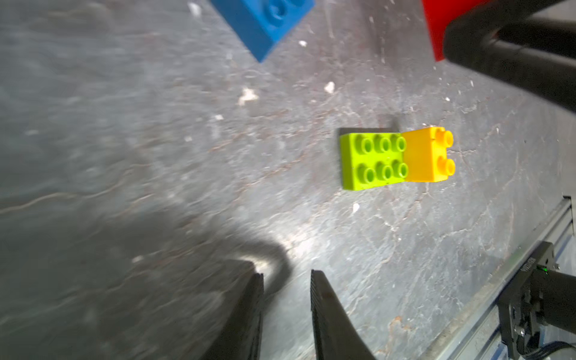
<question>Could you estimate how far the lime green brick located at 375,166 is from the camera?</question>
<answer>0.122 m</answer>
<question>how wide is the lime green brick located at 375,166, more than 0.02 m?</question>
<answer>Yep</answer>
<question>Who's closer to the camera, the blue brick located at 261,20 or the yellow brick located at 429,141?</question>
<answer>The blue brick</answer>
